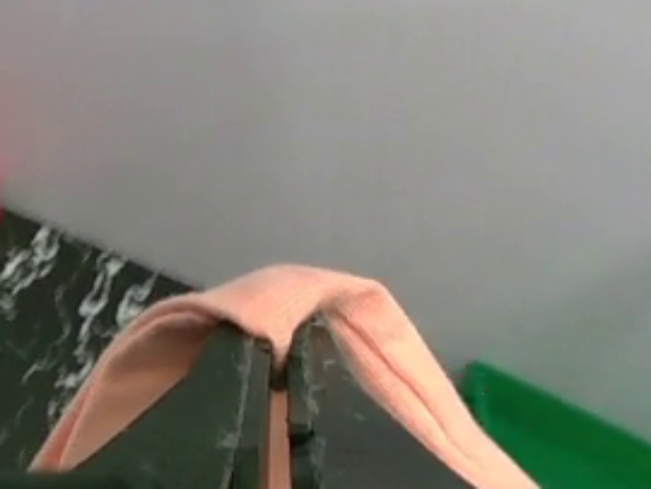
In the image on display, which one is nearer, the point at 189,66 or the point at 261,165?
the point at 189,66

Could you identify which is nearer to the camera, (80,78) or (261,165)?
(80,78)

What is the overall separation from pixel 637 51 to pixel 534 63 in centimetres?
9.8

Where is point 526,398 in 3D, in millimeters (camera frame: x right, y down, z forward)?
(246, 189, 1169)

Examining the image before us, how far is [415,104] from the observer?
920mm

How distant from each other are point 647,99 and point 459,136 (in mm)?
186

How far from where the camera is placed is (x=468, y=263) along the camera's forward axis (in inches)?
41.47

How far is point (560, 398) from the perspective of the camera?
1.185 m

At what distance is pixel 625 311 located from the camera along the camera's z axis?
1.109 metres

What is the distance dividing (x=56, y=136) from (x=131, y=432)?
0.880 m

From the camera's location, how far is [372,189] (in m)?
0.983

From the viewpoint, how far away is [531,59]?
894mm

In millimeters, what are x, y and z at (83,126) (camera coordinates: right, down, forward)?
(-241, -117, 922)

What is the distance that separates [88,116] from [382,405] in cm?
86.1

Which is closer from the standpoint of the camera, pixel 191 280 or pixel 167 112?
pixel 167 112

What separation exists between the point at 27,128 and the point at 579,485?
0.775 meters

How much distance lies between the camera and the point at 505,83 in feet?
2.986

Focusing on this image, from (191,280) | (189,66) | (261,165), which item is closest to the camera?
(189,66)

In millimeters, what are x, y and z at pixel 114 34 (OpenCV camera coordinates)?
(-196, -195, 860)

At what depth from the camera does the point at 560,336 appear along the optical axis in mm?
1129

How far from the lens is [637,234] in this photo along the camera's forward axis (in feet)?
3.399

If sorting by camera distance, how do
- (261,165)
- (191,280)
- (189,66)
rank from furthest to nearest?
(191,280) → (261,165) → (189,66)
